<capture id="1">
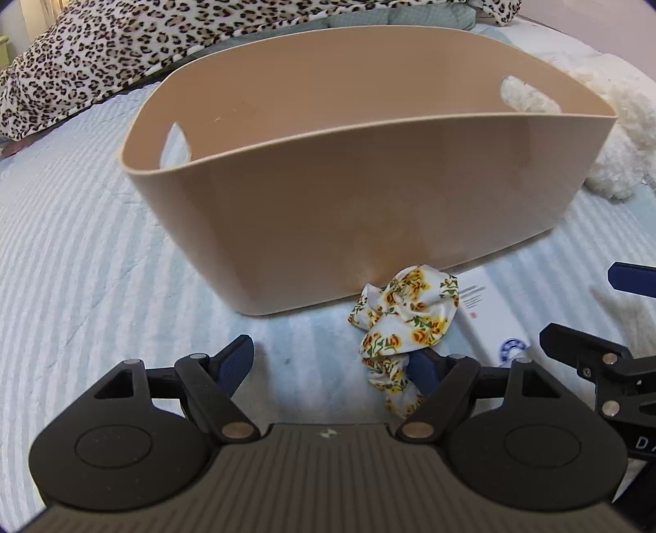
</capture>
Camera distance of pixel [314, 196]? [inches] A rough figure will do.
Approximately 4 inches.
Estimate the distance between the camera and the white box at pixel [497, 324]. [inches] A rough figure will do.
Approximately 6 inches.
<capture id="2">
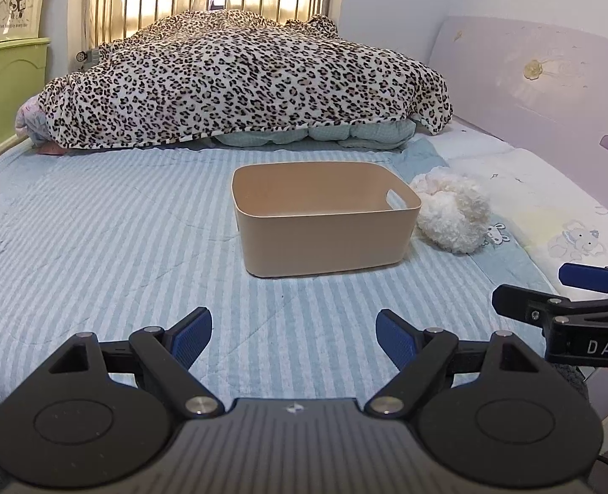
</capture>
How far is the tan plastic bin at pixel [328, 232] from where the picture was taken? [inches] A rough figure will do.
Approximately 17 inches.
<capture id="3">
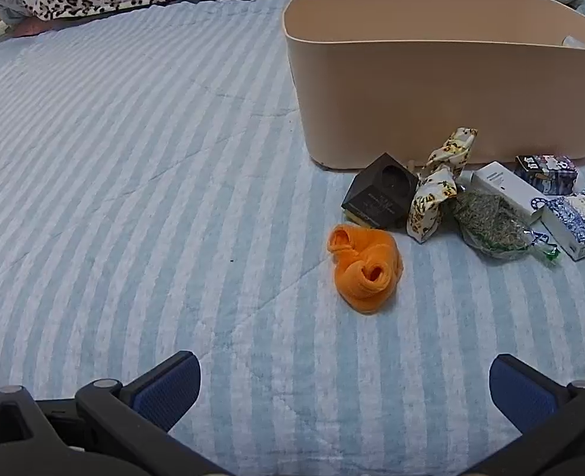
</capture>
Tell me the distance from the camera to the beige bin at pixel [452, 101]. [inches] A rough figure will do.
Approximately 12 inches.
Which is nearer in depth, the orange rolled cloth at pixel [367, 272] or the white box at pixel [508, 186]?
The orange rolled cloth.
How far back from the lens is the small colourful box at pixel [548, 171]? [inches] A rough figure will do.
Approximately 12 inches.
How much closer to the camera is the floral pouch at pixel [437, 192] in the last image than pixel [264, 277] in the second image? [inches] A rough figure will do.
8 inches.
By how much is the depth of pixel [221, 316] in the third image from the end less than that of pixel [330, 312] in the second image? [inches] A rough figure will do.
10 inches.
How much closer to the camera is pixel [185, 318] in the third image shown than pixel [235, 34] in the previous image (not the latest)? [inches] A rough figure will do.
23 inches.
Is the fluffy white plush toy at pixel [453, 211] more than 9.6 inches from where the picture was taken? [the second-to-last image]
Yes.
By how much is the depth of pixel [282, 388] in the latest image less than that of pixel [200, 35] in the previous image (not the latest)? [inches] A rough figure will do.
25 inches.
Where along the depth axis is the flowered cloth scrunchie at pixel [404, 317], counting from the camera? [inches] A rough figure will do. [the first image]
Approximately 5 inches.
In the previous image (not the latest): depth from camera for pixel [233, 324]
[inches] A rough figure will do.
Approximately 15 inches.
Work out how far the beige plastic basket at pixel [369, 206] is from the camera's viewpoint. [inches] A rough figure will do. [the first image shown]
Approximately 4 inches.
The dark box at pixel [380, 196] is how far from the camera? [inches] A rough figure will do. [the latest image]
Approximately 11 inches.
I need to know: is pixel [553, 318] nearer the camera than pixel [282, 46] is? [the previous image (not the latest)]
Yes.
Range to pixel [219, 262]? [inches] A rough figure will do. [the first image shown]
Approximately 5 inches.
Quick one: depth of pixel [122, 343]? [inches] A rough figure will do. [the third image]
Approximately 10 inches.
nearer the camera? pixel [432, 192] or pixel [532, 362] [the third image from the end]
Pixel [532, 362].
